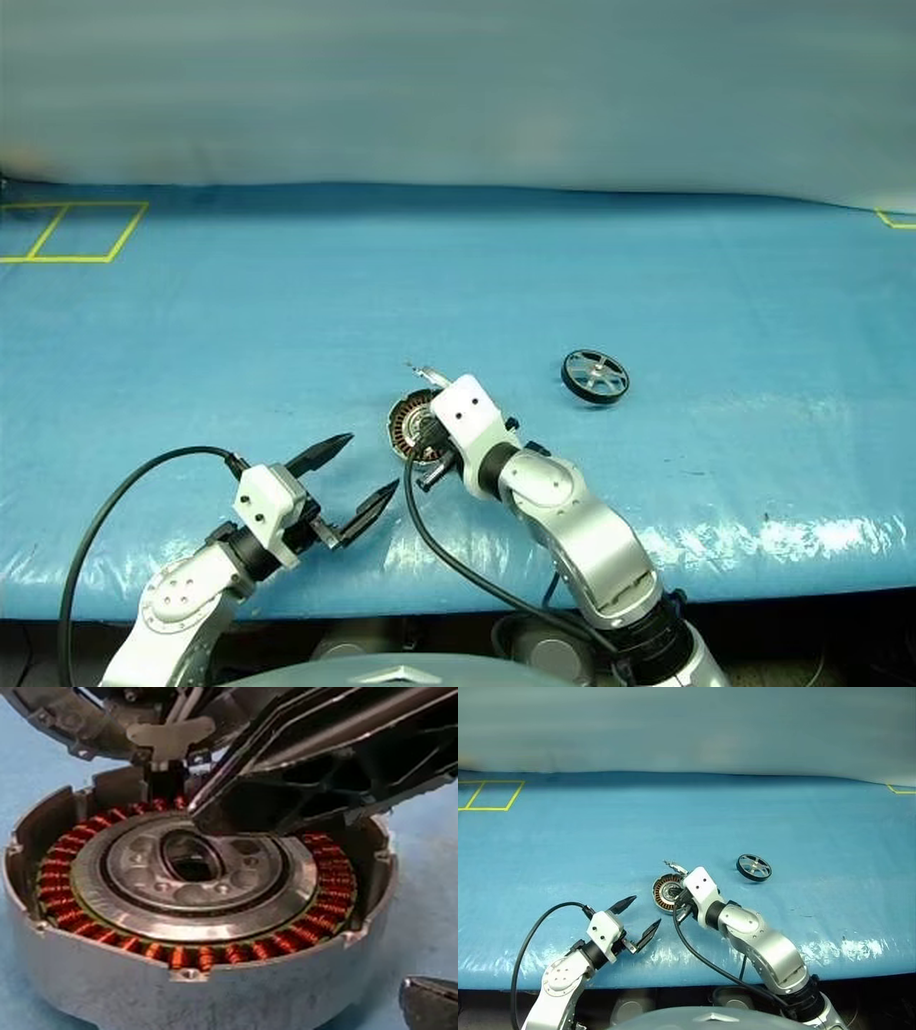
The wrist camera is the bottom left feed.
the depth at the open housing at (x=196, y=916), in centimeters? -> 15.4
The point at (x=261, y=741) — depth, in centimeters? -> 15.4
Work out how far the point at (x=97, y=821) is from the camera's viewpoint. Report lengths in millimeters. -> 185
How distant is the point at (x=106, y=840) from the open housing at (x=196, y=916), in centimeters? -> 3.8
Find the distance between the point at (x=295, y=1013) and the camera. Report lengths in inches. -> 5.7
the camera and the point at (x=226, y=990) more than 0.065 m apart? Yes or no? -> yes
